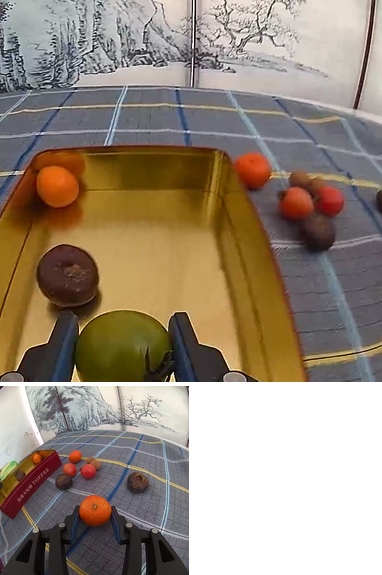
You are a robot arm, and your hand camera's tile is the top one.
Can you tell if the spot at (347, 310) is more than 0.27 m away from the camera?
no

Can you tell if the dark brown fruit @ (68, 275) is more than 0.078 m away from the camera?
yes

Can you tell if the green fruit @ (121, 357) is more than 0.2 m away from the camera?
no

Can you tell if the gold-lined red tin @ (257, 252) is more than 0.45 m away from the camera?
no

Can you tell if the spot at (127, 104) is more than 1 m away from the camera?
no

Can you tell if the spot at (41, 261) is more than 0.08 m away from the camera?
yes

